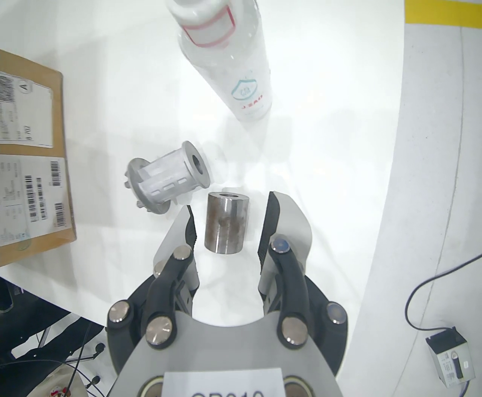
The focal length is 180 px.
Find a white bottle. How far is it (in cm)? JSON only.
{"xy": [229, 60], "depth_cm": 7.9}
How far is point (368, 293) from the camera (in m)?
0.77
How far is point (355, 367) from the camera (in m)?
0.82
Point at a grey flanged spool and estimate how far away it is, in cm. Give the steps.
Pixel: (165, 180)
Endpoints: (134, 194), (200, 155)
Span in pixels = √((200 - 134)² + (194 - 155)²) = 77 px
Actual span ≈ 6.9 cm
Distance = focal length · actual span / span in pixels = 180 · 6.9 / 77 = 16.1 cm
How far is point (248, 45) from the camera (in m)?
0.08
